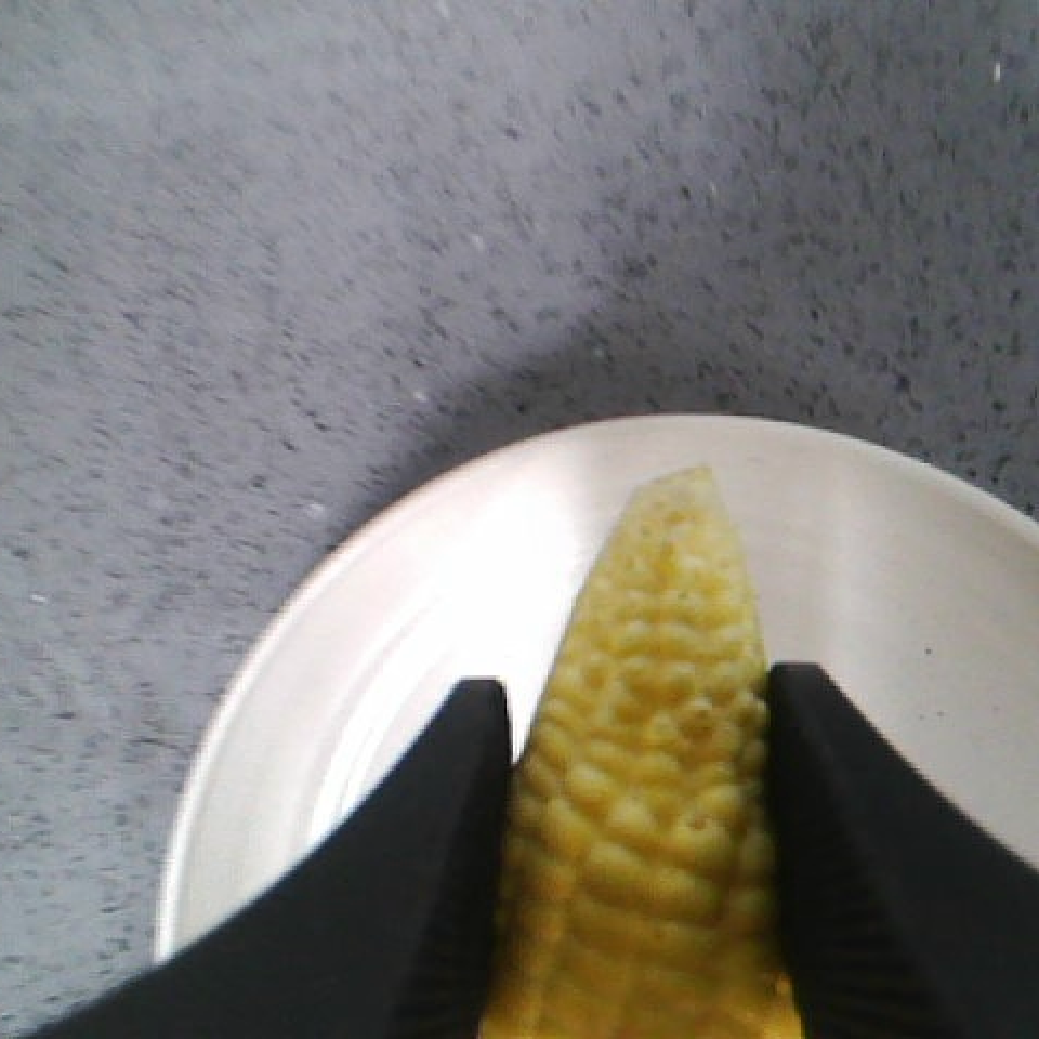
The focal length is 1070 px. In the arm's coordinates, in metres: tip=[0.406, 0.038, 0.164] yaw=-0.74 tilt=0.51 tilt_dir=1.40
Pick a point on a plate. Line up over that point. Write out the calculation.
Plate: at (1014, 672)
Where the gripper would land: (644, 737)
Gap right in the picture ~ 0.043 m
Gap up in the picture ~ 0.000 m
Picture right, in the arm's axes = (cos(yaw), sin(yaw)) = (cos(-0.74), sin(-0.74)) = (0.738, -0.674)
Picture up, in the arm's axes = (-sin(yaw), cos(yaw)) = (0.674, 0.738)
Move = gap right * picture right + gap up * picture up = 0.043 * (0.738, -0.674) + 0.000 * (0.674, 0.738) = (0.032, -0.029) m
New position = tip + move = (0.406, 0.038) + (0.032, -0.029) = (0.438, 0.009) m
Distance to move = sqrt(0.032**2 + (-0.029)**2) = 0.043 m
Lined up before the move (within 0.02 m)? 0.043 >= 0.02, so no
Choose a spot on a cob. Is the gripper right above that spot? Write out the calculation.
Cob: at (639, 866)
Where the gripper would land: (644, 737)
Gap right in the picture ~ 0.005 m
Gap up in the picture ~ -0.008 m
Picture right, in the arm's axes = (cos(yaw), sin(yaw)) = (cos(-0.74), sin(-0.74)) = (0.738, -0.674)
Picture up, in the arm's axes = (-sin(yaw), cos(yaw)) = (0.674, 0.738)
Move = gap right * picture right + gap up * picture up = 0.005 * (0.738, -0.674) + (-0.008) * (0.674, 0.738) = (-0.002, -0.009) m
New position = tip + move = (0.406, 0.038) + (-0.002, -0.009) = (0.404, 0.029) m
Distance to move = sqrt((-0.002)**2 + (-0.009)**2) = 0.009 m
Lined up (within 0.02 m)? 0.009 < 0.02, so yes
